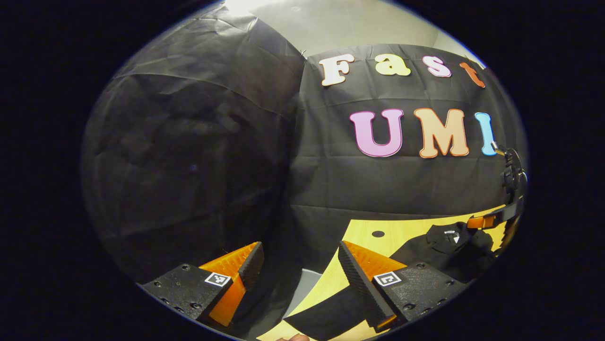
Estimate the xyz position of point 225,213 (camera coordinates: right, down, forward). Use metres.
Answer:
(-0.226, 0.137, 0.387)

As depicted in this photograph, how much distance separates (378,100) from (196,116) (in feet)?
2.849

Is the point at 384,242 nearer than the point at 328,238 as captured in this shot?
Yes

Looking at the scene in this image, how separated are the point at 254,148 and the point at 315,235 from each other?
0.760 metres

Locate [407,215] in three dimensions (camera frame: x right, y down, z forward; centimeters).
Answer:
(58.9, 27.5, 65.9)

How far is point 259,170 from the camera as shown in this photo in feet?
1.865

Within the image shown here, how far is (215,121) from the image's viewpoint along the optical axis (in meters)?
0.331

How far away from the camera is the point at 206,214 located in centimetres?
32.1

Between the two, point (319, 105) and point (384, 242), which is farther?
point (319, 105)

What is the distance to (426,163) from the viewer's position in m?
0.575

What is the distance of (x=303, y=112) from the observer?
0.972 meters

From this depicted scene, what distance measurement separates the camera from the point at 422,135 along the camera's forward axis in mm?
566

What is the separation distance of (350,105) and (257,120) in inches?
22.91

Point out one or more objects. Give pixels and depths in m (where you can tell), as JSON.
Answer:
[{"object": "garment", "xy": [449, 248]}, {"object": "sleeve", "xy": [326, 315]}, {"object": "table", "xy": [364, 237], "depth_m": 0.482}]

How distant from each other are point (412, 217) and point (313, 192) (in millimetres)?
640

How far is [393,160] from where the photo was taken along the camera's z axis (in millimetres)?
681

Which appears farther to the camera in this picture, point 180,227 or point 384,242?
point 384,242

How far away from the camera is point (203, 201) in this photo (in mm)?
318
